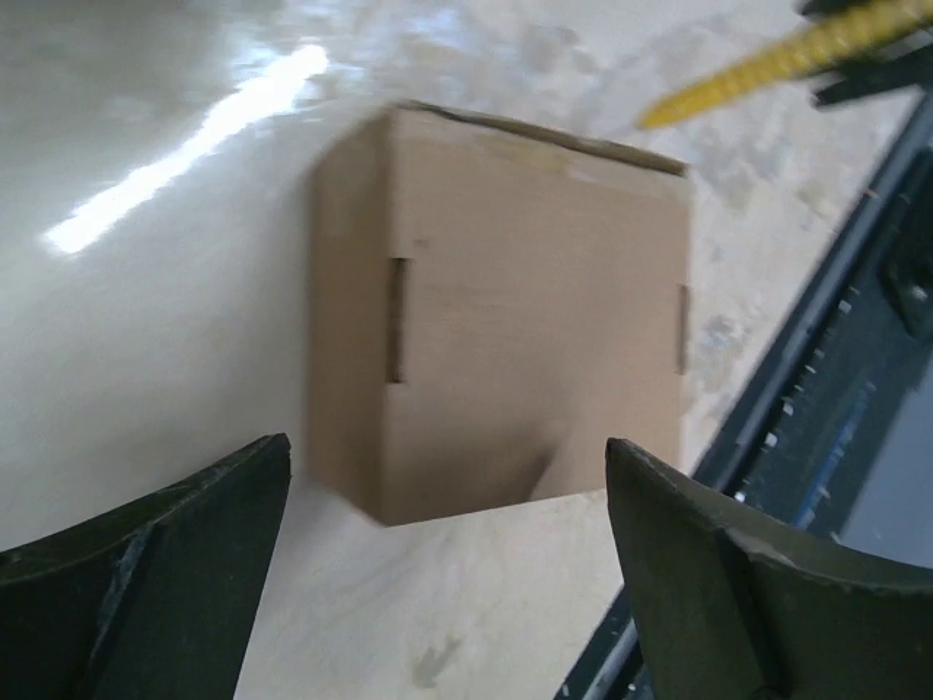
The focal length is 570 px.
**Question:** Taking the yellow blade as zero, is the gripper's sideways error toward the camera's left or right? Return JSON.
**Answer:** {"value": "left"}

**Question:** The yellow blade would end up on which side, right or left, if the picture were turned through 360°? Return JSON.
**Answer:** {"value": "right"}

